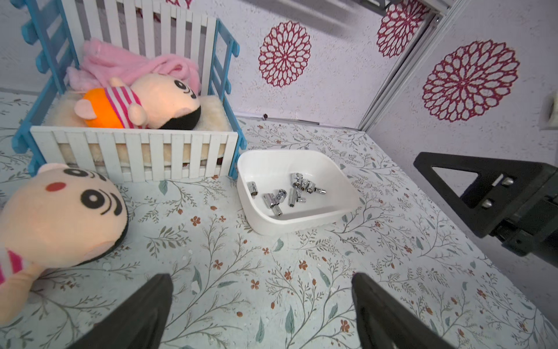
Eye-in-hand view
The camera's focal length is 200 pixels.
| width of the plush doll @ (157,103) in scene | 8.0 cm |
